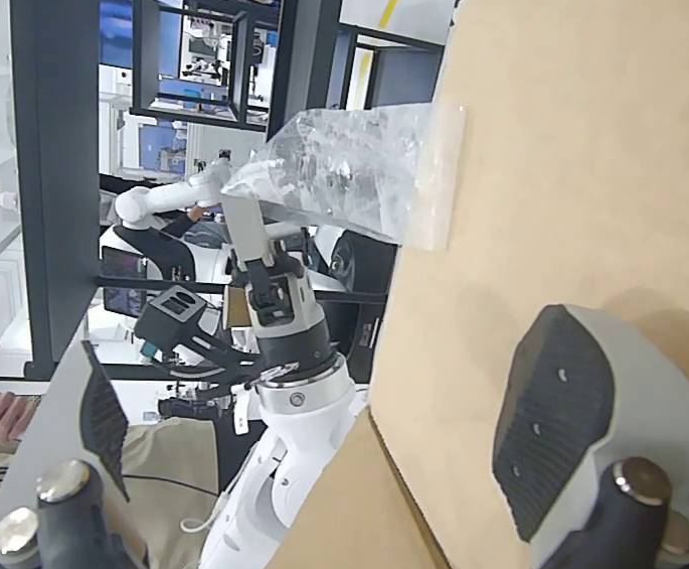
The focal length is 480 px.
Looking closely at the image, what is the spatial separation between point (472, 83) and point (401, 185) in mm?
43

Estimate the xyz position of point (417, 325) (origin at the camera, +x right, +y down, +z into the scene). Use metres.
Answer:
(0.027, 0.017, 0.177)

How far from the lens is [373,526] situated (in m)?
0.18

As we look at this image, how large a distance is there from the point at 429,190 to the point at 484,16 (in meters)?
0.06

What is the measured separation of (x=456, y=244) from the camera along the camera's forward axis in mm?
157

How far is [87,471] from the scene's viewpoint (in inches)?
3.14

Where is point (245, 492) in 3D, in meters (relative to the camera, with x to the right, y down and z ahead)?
(-0.079, 0.171, 0.391)

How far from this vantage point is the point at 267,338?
0.35m

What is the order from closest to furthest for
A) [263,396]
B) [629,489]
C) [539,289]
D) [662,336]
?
1. [629,489]
2. [662,336]
3. [539,289]
4. [263,396]

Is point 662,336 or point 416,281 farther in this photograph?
point 416,281

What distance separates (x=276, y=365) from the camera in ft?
1.19

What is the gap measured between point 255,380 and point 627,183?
1.052 feet

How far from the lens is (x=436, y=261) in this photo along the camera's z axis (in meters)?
0.17

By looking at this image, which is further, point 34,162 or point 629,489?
point 34,162

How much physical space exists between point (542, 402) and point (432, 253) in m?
0.09

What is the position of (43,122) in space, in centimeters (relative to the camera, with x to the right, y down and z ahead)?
(-36.3, -19.2, 58.1)

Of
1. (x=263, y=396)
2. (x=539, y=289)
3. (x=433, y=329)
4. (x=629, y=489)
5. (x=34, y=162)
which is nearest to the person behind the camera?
(x=629, y=489)

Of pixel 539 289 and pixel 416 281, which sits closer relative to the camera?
pixel 539 289

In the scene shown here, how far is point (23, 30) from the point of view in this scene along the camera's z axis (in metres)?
0.53

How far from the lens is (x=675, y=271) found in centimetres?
9.0

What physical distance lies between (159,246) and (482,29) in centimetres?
166.5

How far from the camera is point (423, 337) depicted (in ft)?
0.57

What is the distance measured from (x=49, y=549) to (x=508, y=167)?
5.10 inches
